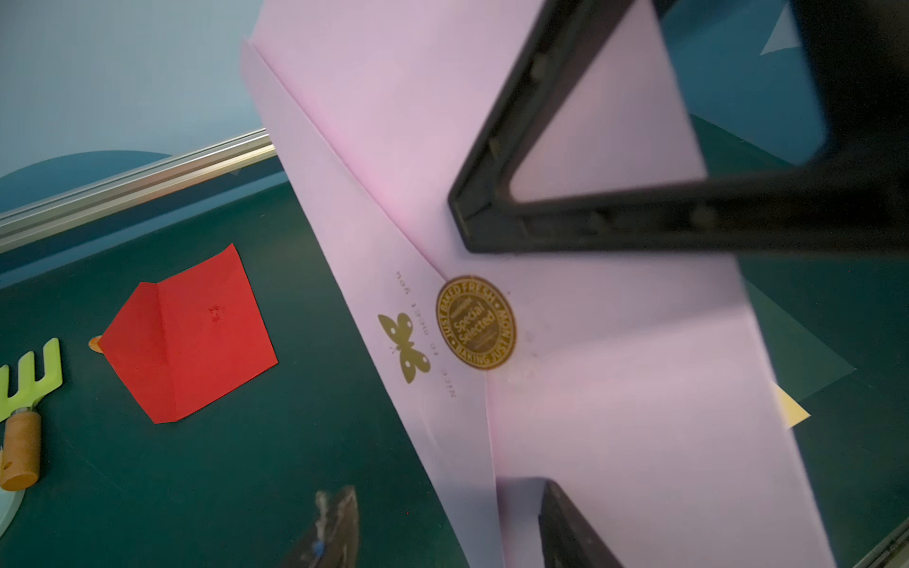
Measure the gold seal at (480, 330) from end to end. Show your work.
True size ≈ 2.7 cm
Edges: (453, 279), (499, 365)
Apparent size = sqrt((499 - 453)^2 + (365 - 279)^2) = 98 px
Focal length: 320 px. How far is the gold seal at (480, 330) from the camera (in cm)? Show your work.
Distance = focal length * true size / apparent size = 320 * 2.7 / 98 = 8.8 cm
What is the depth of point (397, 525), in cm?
26.5
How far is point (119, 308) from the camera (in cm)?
41.6
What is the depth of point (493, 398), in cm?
9.5
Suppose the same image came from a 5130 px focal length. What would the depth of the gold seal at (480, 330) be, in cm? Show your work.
Distance = focal length * true size / apparent size = 5130 * 2.7 / 98 = 141.3 cm
